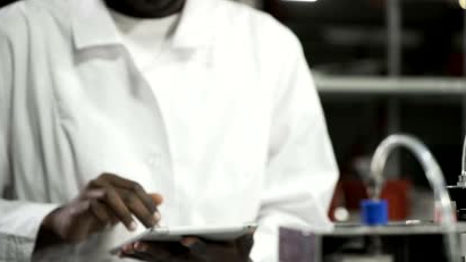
(1) What is the distance between the camera and the tablet computer @ (192, 233)? Report lengths in metres. Leave out the unit.
Solution: 2.00
(2) how big is the tablet computer @ (192, 233) lengthwise
Report lengths in metres. Leave out the unit.
Solution: 0.22
